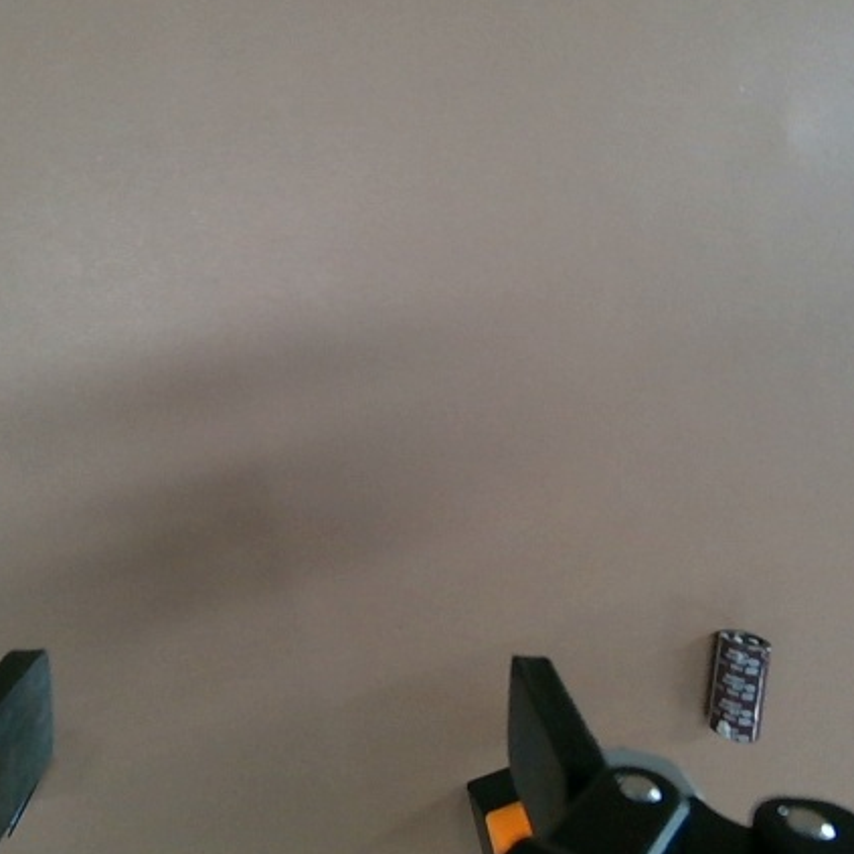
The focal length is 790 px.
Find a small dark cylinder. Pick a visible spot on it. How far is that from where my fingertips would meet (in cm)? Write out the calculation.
Where the fingertips would meet: pixel (287, 676), depth ~ 16.4 cm
Small dark cylinder: pixel (737, 685), depth ~ 48.3 cm
Forward = object depth - fingertip depth = 48.3 - 16.4 = 31.9 cm
Right of the fingertips ~ 25.9 cm
Down from the fingertips ~ 12.3 cm
Straight-line distance = sqrt(forward**2 + right**2 + down**2) = sqrt(31.9**2 + 25.9**2 + 12.3**2) = 42.9 cm
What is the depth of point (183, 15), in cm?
40.0
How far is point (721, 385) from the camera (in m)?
0.484
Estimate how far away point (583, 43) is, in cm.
44.4
